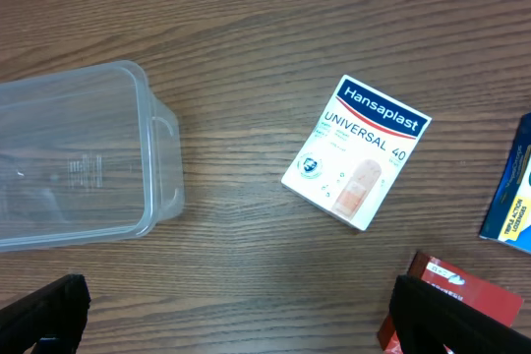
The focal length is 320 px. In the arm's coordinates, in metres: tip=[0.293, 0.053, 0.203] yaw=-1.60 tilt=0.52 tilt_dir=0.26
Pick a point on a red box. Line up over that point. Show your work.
Red box: pixel (486, 296)
Going straight down, the gripper lands at: (272, 228)
Gap right in the picture ~ 0.162 m
Gap up in the picture ~ -0.045 m
Picture right, in the arm's axes = (cos(yaw), sin(yaw)) = (cos(-1.60), sin(-1.60)) = (-0.029, -1.000)
Picture up, in the arm's axes = (-sin(yaw), cos(yaw)) = (1.000, -0.029)
Move = gap right * picture right + gap up * picture up = 0.162 * (-0.029, -1.000) + (-0.045) * (1.000, -0.029) = (-0.050, -0.161) m
Target = tip + move = (0.293, 0.053) + (-0.050, -0.161) = (0.243, -0.108) m
Length of the move = sqrt((-0.050)**2 + (-0.161)**2) = 0.169 m
Lined up to begin with (within 0.02 m)? 0.169 >= 0.02, so no
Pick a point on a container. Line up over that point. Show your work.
Container: pixel (71, 132)
Going straight down, the gripper lands at: (272, 228)
Gap right in the picture ~ -0.224 m
Gap up in the picture ~ 0.102 m
Picture right, in the arm's axes = (cos(yaw), sin(yaw)) = (cos(-1.60), sin(-1.60)) = (-0.029, -1.000)
Picture up, in the arm's axes = (-sin(yaw), cos(yaw)) = (1.000, -0.029)
Move = gap right * picture right + gap up * picture up = -0.224 * (-0.029, -1.000) + 0.102 * (1.000, -0.029) = (0.108, 0.221) m
Target = tip + move = (0.293, 0.053) + (0.108, 0.221) = (0.401, 0.274) m
Length of the move = sqrt(0.108**2 + 0.221**2) = 0.246 m
Lined up to begin with (within 0.02 m)? 0.246 >= 0.02, so no
